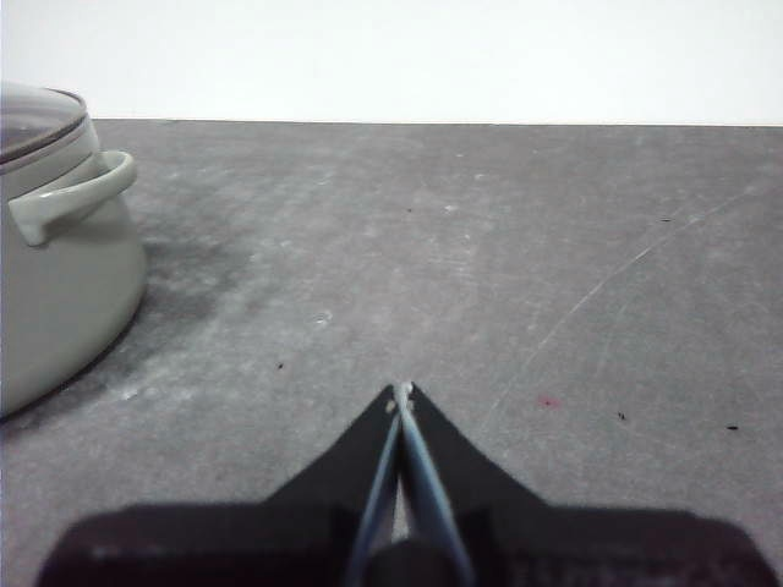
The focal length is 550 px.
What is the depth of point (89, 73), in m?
0.84
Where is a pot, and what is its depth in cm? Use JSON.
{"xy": [54, 246], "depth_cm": 28.5}
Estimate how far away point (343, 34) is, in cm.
73.0
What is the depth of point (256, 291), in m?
0.41
